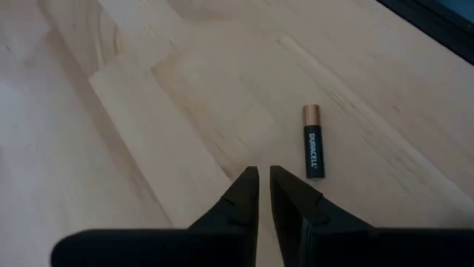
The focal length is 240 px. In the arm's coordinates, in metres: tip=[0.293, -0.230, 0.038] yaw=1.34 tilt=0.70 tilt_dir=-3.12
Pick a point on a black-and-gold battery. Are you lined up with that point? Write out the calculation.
Black-and-gold battery: pixel (313, 134)
Spot straight below the gripper: (268, 186)
Error right in the picture ≈ 0.028 m
Error up in the picture ≈ 0.029 m
Picture right, in the arm's axes = (cos(yaw), sin(yaw)) = (cos(1.34), sin(1.34)) = (0.229, 0.973)
Picture up, in the arm's axes = (-sin(yaw), cos(yaw)) = (-0.973, 0.229)
Move = error right · picture right + error up · picture up = 0.028 · (0.229, 0.973) + 0.029 · (-0.973, 0.229) = (-0.022, 0.034) m
New position = tip + move = (0.293, -0.230) + (-0.022, 0.034) = (0.271, -0.196) m
Distance to move = √((-0.022)² + 0.034²) = 0.040 m
Lined up (within 0.02 m)? 0.040 ≥ 0.02, so no
